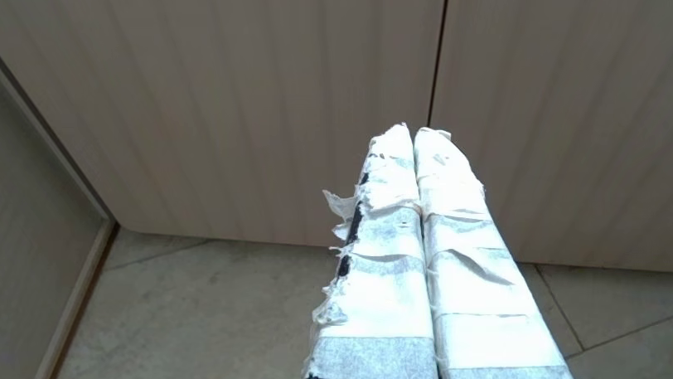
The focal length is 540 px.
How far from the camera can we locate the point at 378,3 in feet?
1.42

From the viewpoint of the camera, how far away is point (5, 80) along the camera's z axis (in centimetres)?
59.8

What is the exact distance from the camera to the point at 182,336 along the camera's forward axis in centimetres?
77.6

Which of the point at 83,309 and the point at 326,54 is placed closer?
the point at 326,54

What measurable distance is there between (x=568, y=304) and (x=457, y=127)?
0.39 metres

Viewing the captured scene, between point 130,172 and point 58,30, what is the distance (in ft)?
0.73

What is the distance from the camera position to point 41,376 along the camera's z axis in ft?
2.37

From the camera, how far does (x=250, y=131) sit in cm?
58.7

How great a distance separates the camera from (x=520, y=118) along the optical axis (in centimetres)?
52.1

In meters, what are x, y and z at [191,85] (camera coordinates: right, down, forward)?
(-0.139, -0.100, 0.539)

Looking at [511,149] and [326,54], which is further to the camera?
[511,149]

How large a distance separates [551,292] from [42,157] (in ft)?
2.34

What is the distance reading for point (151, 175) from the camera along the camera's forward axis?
684mm

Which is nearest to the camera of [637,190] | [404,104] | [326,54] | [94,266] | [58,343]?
[326,54]

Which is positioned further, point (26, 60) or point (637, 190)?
point (637, 190)

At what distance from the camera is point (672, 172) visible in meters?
0.56

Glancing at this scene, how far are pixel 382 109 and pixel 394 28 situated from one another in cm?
10.1

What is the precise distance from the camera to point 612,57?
44.6 cm

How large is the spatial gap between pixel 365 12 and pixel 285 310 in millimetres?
483

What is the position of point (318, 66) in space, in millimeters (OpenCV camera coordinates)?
(-15, -111, 497)

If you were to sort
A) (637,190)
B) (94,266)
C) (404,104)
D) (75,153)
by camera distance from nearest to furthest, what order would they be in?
(404,104)
(637,190)
(75,153)
(94,266)

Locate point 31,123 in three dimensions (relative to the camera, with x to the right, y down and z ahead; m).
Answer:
(-0.355, -0.077, 0.656)

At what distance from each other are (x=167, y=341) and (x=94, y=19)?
0.46 m
